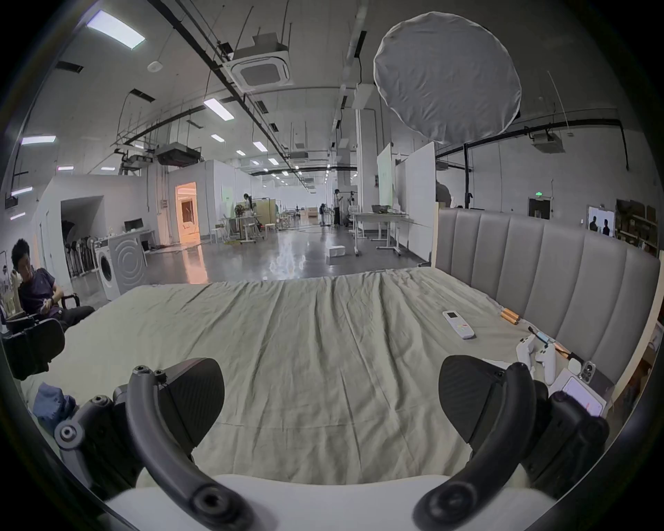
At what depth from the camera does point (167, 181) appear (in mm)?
5258

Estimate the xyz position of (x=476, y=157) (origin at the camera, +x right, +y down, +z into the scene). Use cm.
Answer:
(616.4, -461.2, 604.9)

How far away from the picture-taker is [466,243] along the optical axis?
0.778m

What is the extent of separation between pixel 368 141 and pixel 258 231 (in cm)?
447.4

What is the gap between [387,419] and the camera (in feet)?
0.899

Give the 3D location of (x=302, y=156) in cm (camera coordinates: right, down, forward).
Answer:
(-118.6, -440.2, 704.5)

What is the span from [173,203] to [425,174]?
8019 millimetres

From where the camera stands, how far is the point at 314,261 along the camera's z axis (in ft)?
10.631

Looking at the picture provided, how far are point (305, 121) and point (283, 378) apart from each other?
814.1cm

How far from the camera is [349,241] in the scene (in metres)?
4.805

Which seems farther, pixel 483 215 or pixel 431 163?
pixel 431 163

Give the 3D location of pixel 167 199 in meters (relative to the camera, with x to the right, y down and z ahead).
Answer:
(-6.259, -2.508, 5.430)

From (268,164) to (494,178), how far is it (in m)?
9.060

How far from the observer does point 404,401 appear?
1.011 ft

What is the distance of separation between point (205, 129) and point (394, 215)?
717.2 centimetres

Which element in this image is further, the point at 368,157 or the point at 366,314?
the point at 368,157

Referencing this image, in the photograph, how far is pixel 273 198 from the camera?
6.846m

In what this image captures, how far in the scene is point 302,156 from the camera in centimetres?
704.1

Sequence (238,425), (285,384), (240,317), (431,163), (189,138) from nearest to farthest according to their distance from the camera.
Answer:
(238,425), (285,384), (240,317), (431,163), (189,138)

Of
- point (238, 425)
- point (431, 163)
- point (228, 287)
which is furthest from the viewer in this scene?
point (431, 163)

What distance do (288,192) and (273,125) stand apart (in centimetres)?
290.8

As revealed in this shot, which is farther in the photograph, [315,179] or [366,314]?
[315,179]

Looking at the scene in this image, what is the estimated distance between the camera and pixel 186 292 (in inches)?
32.53
